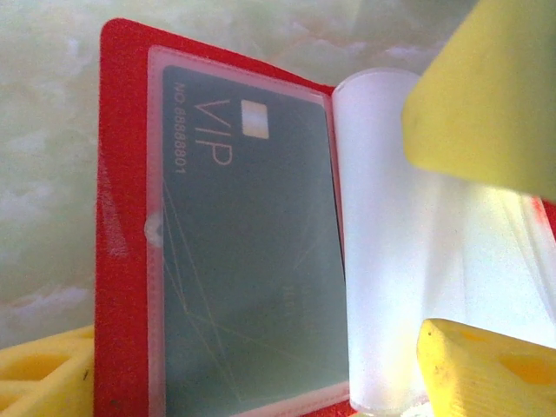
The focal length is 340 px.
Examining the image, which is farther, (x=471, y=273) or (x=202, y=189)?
(x=471, y=273)

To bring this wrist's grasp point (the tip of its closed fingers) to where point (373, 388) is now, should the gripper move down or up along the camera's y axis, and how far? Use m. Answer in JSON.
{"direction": "down", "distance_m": 0.020}

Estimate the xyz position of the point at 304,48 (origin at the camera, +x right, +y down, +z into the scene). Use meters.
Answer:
(0.010, -0.062, 0.131)

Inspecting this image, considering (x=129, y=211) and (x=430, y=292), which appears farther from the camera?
(x=430, y=292)

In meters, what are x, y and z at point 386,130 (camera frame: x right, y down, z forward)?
(0.035, -0.025, 0.110)

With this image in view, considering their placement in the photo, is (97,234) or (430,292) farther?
(430,292)

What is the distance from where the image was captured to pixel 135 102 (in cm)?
8.1

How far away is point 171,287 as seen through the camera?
7.6cm

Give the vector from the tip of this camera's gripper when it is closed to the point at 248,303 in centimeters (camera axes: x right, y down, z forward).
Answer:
(-0.8, -0.7, -1.2)

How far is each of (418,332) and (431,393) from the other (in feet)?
0.058

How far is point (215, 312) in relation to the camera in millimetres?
79

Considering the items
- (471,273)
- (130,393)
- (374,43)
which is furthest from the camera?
(374,43)

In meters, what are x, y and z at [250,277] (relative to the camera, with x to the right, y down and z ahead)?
(-0.007, 0.017, 0.085)

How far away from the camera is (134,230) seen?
0.245 ft

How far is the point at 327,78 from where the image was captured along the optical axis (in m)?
0.130

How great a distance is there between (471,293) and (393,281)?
0.102ft

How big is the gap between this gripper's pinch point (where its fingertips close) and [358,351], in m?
0.024

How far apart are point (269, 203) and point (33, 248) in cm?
6.9

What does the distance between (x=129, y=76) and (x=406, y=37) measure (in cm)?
11.5

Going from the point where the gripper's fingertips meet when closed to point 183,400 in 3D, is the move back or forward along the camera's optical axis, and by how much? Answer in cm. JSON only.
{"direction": "back", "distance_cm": 2.4}

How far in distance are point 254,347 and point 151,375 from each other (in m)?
0.024

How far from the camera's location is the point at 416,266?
0.104m

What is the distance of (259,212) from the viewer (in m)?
0.090

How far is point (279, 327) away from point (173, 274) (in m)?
0.030

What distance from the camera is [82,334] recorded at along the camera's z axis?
0.260ft

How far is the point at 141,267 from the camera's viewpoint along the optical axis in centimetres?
7.4

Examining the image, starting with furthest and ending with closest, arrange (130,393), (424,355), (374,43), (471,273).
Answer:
(374,43), (471,273), (424,355), (130,393)
